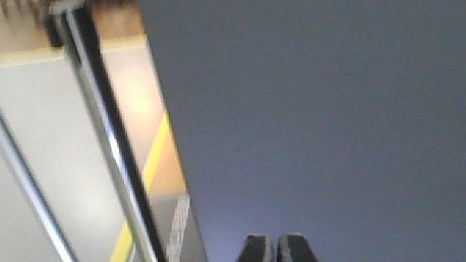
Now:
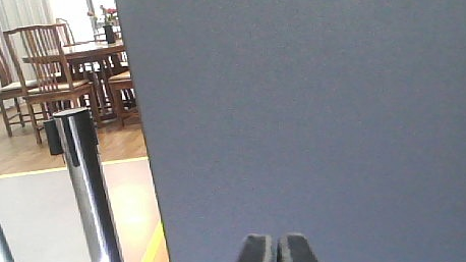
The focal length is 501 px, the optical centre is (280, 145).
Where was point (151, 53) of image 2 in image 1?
out of view
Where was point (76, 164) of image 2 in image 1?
[79, 62]
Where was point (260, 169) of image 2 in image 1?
[273, 84]
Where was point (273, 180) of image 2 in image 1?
[285, 96]
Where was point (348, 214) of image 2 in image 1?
[362, 129]
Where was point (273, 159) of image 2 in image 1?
[286, 74]
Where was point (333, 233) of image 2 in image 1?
[345, 148]
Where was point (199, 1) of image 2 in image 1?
out of view
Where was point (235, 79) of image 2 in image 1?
out of view
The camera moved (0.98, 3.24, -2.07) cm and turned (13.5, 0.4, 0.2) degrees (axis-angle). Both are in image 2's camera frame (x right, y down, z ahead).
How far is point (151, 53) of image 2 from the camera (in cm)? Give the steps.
In image 1: out of view, so can't triangulate
Estimated depth: about 48.4 cm
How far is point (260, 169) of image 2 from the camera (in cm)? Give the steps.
In image 1: (273, 84)
Lens distortion: small
Corrected for the turn = (273, 84) rotated by (-13.5, -0.4, -0.2) degrees = (269, 203)
Parallax in y = 203 - 169 = 34 px
Pixels from centre = 203 - 145 = 58 px
Depth = (focal length * move down - pixels from centre * move ahead) / parallax = (501 * 3.24 - 58 * (-2.07)) / 34 = (1623.24 - (-120.06)) / 34 = 1743.3 / 34 = 51.3 cm
